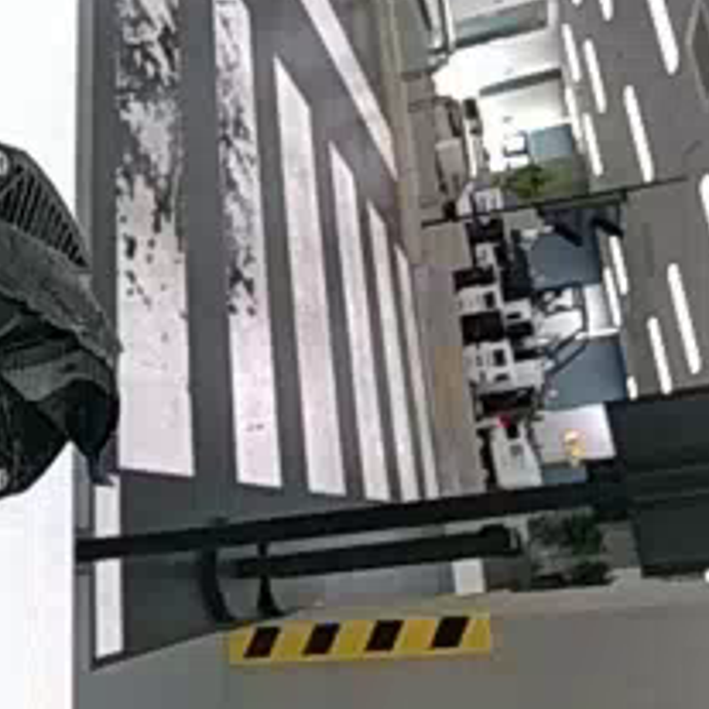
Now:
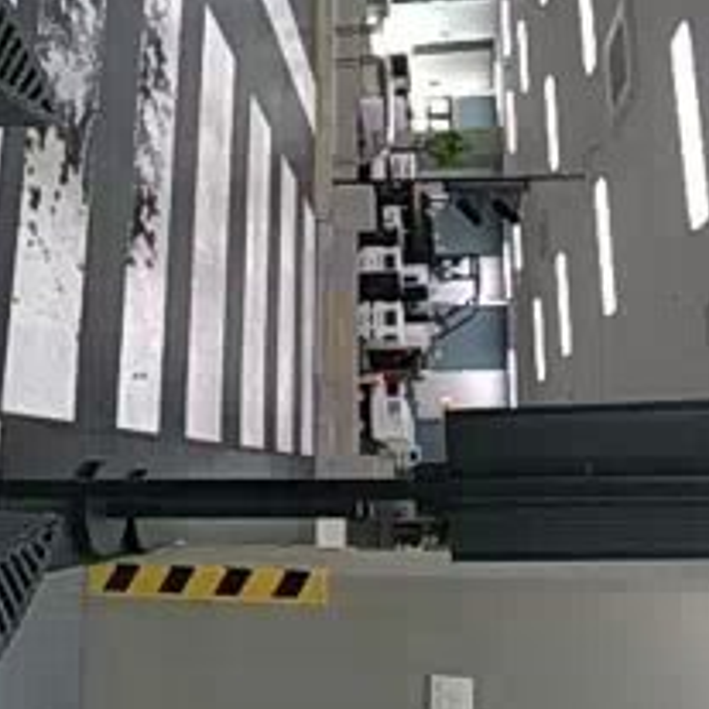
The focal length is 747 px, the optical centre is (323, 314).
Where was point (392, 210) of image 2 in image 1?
[484, 248]
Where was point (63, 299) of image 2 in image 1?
[169, 350]
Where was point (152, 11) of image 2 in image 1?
[224, 63]
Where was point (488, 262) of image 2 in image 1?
[591, 290]
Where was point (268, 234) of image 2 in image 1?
[365, 282]
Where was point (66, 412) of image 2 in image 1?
[185, 467]
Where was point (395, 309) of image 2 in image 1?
[503, 348]
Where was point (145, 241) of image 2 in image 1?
[244, 289]
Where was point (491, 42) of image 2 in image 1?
[558, 71]
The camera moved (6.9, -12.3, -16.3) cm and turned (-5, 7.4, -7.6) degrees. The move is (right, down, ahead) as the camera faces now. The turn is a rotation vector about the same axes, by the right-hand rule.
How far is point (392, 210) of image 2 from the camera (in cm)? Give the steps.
In image 1: (484, 248)
Lens distortion: small
Without the rotation = (484, 248) rotated by (5, -7.4, 7.6) degrees = (398, 199)
Disparity in y = 199 - 210 = -11 px
Pixels from centre = 199 - 314 = -115 px
Depth = (focal length * move down - pixels from centre * move ahead) / disparity = (747 * (-12.3) - (-115) * (-16.3)) / (-11) = (-9188.1 - 1874.5) / (-11) = -11062.6 / (-11) = 1005.7 cm
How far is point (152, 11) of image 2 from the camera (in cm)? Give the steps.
In image 1: (224, 63)
Lens distortion: small
Without the rotation = (224, 63) rotated by (5, -7.4, 7.6) degrees = (159, -37)
Disparity in y = -37 - 11 = -48 px
Pixels from centre = -37 - 314 = -351 px
Depth = (focal length * move down - pixels from centre * move ahead) / disparity = (747 * (-12.3) - (-351) * (-16.3)) / (-48) = (-9188.1 - 5721.3) / (-48) = -14909.4 / (-48) = 310.6 cm
